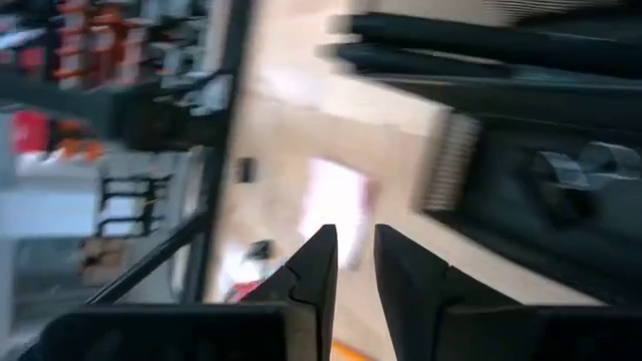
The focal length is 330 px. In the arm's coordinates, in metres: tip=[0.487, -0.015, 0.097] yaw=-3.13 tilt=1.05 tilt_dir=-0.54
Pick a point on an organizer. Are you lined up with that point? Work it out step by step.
Organizer: at (543, 191)
Spot straight below the gripper: (502, 232)
Error right in the picture ~ 0.019 m
Error up in the picture ~ 0.019 m
Picture right, in the arm's axes = (cos(yaw), sin(yaw)) = (cos(-3.13), sin(-3.13)) = (-1.000, -0.012)
Picture up, in the arm's axes = (-sin(yaw), cos(yaw)) = (0.012, -1.000)
Move = error right * picture right + error up * picture up = 0.019 * (-1.000, -0.012) + 0.019 * (0.012, -1.000) = (-0.019, -0.019) m
Target = tip + move = (0.487, -0.015) + (-0.019, -0.019) = (0.468, -0.034) m
Distance to move = sqrt((-0.019)**2 + (-0.019)**2) = 0.027 m
Lined up (within 0.02 m)? 0.027 >= 0.02, so no
